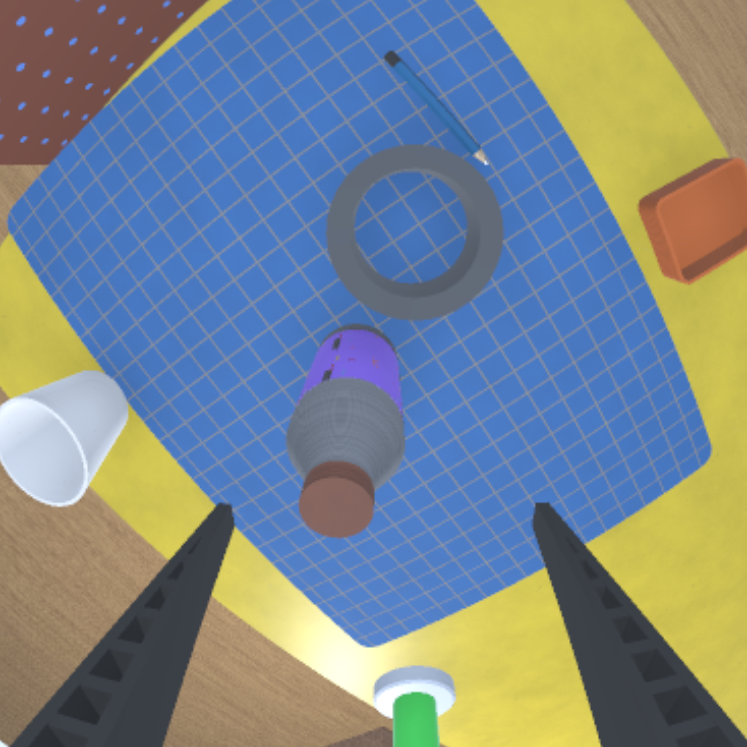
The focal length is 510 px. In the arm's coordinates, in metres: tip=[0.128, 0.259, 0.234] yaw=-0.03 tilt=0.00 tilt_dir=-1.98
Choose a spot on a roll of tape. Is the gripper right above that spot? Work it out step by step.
Roll of tape: at (424, 292)
Going straight down, the gripper lands at: (383, 329)
Error right in the image ≈ 0.025 m
Error up in the image ≈ 0.033 m
Image right, in the arm's axes = (cos(yaw), sin(yaw)) = (cos(-0.03), sin(-0.03)) = (1.000, -0.030)
Image up, in the arm's axes = (-sin(yaw), cos(yaw)) = (0.030, 1.000)
Move = error right × image right + error up × image up = 0.025 × (1.000, -0.030) + 0.033 × (0.030, 1.000) = (0.026, 0.032) m
Target = tip + move = (0.128, 0.259) + (0.026, 0.032) = (0.154, 0.291) m
Distance to move = √(0.026² + 0.032²) = 0.041 m
Lined up (within 0.02 m)? 0.041 ≥ 0.02, so no
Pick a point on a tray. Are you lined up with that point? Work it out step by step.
Tray: at (703, 218)
Going straight down, the gripper lands at: (383, 329)
Error right in the image ≈ 0.246 m
Error up in the image ≈ 0.086 m
Image right, in the arm's axes = (cos(yaw), sin(yaw)) = (cos(-0.03), sin(-0.03)) = (1.000, -0.030)
Image up, in the arm's axes = (-sin(yaw), cos(yaw)) = (0.030, 1.000)
Move = error right × image right + error up × image up = 0.246 × (1.000, -0.030) + 0.086 × (0.030, 1.000) = (0.249, 0.079) m
Target = tip + move = (0.128, 0.259) + (0.249, 0.079) = (0.377, 0.338) m
Distance to move = √(0.249² + 0.079²) = 0.261 m
Lined up (within 0.02 m)? 0.261 ≥ 0.02, so no
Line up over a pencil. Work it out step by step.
Pencil: at (434, 104)
Going straight down, the gripper lands at: (383, 329)
Error right in the image ≈ 0.034 m
Error up in the image ≈ 0.152 m
Image right, in the arm's axes = (cos(yaw), sin(yaw)) = (cos(-0.03), sin(-0.03)) = (1.000, -0.030)
Image up, in the arm's axes = (-sin(yaw), cos(yaw)) = (0.030, 1.000)
Move = error right × image right + error up × image up = 0.034 × (1.000, -0.030) + 0.152 × (0.030, 1.000) = (0.039, 0.151) m
Target = tip + move = (0.128, 0.259) + (0.039, 0.151) = (0.167, 0.410) m
Distance to move = √(0.039² + 0.151²) = 0.156 m
Lined up before moving (within 0.02 m)? 0.156 ≥ 0.02, so no
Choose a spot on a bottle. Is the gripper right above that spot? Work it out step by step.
Bottle: at (347, 430)
Going straight down, the gripper lands at: (383, 329)
Error right in the image ≈ -0.016 m
Error up in the image ≈ -0.006 m
Image right, in the arm's axes = (cos(yaw), sin(yaw)) = (cos(-0.03), sin(-0.03)) = (1.000, -0.030)
Image up, in the arm's axes = (-sin(yaw), cos(yaw)) = (0.030, 1.000)
Move = error right × image right + error up × image up = -0.016 × (1.000, -0.030) + (-0.006) × (0.030, 1.000) = (-0.016, -0.006) m
Target = tip + move = (0.128, 0.259) + (-0.016, -0.006) = (0.112, 0.253) m
Distance to move = √((-0.016)² + (-0.006)²) = 0.017 m
Lined up (within 0.02 m)? 0.017 < 0.02, so yes
